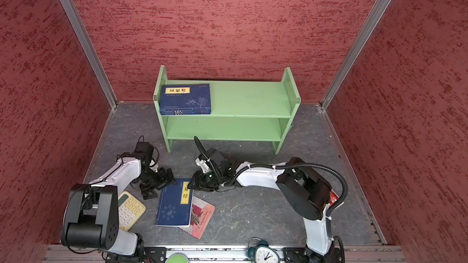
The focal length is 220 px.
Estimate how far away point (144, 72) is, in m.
1.109
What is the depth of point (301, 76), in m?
1.127
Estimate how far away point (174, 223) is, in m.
0.826
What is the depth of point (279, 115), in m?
0.815
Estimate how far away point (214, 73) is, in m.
1.113
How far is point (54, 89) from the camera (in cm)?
79.5
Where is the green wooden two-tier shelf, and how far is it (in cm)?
(239, 111), 82.0 cm
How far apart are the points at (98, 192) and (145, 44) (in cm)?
72.0
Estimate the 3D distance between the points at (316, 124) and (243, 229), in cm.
66.8
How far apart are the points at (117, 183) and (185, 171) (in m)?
0.471
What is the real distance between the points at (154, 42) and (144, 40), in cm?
4.4
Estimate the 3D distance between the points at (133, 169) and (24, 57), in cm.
47.2
